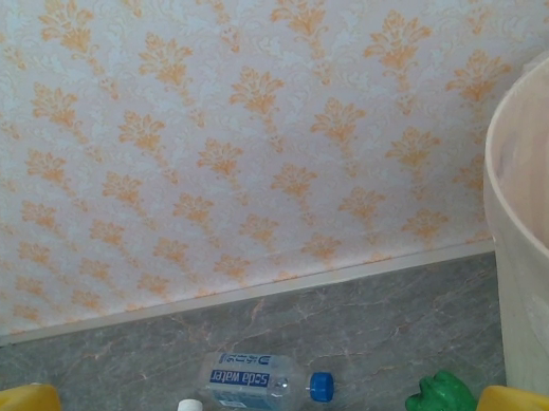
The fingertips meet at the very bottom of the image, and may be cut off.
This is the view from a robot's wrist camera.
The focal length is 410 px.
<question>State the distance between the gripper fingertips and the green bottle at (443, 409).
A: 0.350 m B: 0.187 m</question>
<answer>A</answer>
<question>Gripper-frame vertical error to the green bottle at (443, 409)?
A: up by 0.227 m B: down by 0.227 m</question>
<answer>B</answer>
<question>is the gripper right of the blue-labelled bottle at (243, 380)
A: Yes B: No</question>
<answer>A</answer>
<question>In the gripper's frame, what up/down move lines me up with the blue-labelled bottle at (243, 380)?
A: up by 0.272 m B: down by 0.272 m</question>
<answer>B</answer>
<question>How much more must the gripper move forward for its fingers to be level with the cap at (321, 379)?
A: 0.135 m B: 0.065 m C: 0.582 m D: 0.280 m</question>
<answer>D</answer>
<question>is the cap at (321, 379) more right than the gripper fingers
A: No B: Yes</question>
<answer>B</answer>
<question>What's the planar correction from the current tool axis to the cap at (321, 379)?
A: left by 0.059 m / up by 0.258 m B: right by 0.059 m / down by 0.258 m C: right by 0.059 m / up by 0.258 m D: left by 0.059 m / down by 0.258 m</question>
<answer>B</answer>
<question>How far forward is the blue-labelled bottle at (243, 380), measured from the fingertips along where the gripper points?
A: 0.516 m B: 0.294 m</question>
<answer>B</answer>
